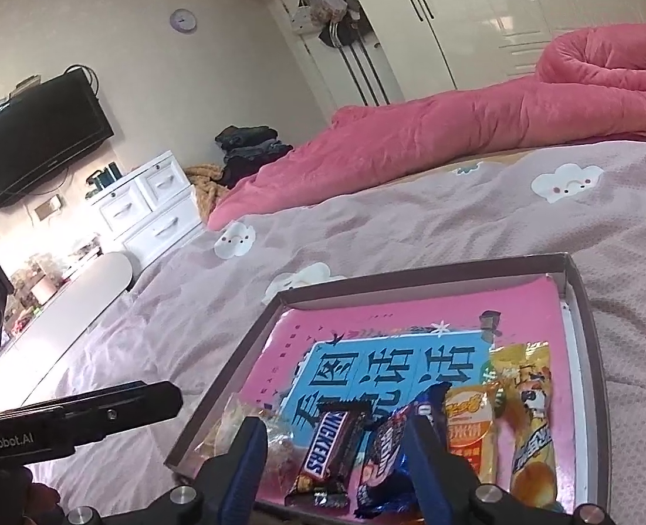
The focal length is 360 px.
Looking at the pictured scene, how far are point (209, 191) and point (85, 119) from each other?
2.703 ft

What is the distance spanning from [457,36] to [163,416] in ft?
8.825

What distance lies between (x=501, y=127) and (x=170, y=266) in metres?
0.699

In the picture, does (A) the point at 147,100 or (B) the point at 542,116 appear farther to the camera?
(A) the point at 147,100

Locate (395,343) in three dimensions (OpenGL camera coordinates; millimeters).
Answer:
(61, -67, -292)

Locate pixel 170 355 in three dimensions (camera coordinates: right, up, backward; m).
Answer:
(-0.208, -0.118, -0.444)

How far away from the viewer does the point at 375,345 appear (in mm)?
303

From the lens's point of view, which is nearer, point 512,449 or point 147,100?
point 512,449

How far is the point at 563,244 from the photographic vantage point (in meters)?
0.284

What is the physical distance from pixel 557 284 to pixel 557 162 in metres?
0.249

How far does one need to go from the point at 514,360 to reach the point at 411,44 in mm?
2642

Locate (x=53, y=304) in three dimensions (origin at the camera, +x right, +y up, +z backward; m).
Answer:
(-1.028, -0.103, -1.085)

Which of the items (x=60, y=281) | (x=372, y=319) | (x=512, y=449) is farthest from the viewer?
(x=60, y=281)

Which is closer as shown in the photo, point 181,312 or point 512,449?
point 512,449

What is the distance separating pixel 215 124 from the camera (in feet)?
7.654

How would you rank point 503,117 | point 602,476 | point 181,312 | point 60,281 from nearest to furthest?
1. point 602,476
2. point 181,312
3. point 503,117
4. point 60,281

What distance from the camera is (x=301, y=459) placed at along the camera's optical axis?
0.706ft

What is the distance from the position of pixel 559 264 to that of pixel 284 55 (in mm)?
3479

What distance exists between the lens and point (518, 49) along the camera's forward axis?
186.0cm

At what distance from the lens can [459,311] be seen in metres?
0.291

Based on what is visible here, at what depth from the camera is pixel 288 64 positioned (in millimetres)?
3070

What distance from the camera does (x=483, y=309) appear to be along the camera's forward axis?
27.9 cm

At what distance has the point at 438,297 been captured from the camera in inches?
12.52
